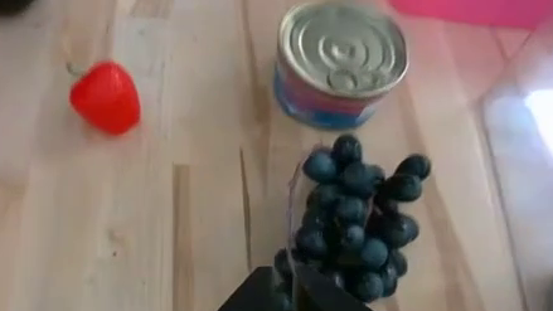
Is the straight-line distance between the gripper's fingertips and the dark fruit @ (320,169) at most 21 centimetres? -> Yes
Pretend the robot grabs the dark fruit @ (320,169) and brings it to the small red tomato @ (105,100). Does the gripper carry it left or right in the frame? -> Left
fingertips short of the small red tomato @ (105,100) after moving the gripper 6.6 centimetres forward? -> Yes
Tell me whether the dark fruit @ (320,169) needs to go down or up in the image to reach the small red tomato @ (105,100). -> Up
